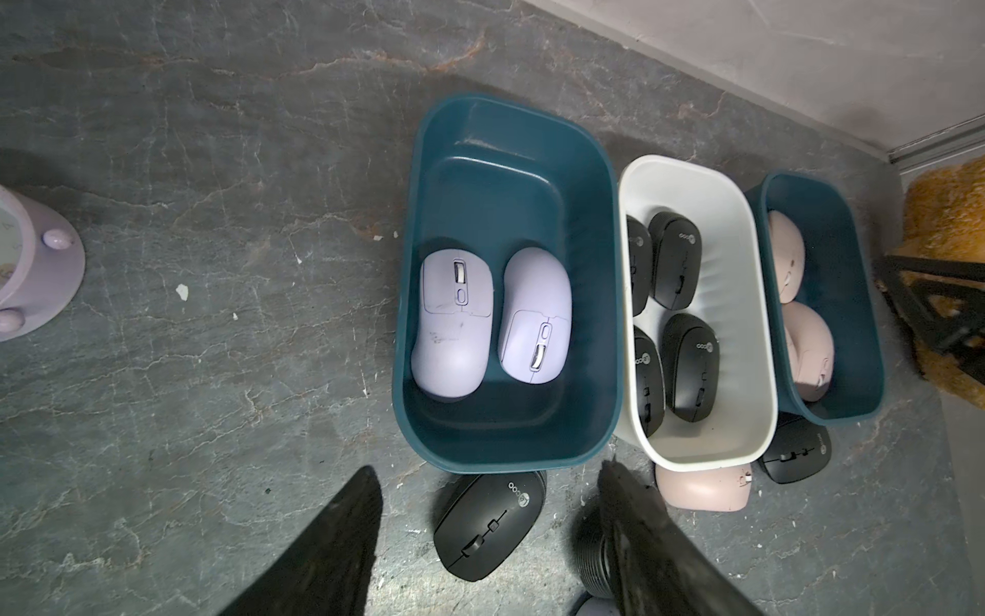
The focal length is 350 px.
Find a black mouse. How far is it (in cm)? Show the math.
Pixel: (487, 525)
Edges: (455, 493), (522, 540)
Apparent span = sqrt((522 - 455)**2 + (540 - 493)**2) = 82 px
True span ~ 6.0 cm
Depth = focal length * true span / apparent span = 350 * 6.0 / 82 = 25.6 cm
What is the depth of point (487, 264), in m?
0.301
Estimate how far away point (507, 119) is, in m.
0.275
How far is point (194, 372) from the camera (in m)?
0.226
